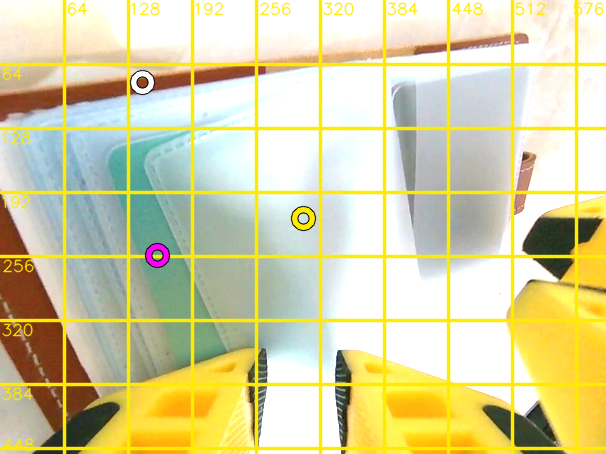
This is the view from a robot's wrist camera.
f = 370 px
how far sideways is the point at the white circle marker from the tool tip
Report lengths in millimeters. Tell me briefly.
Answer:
29 mm left, roughly.
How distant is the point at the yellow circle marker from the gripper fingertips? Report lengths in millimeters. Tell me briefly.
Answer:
Close to 39 mm.
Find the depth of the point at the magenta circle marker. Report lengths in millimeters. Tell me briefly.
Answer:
Close to 70 mm.
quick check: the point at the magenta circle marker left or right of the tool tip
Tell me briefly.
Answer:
Easy: left.
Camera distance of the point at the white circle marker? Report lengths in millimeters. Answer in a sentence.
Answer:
The depth is 67 mm.
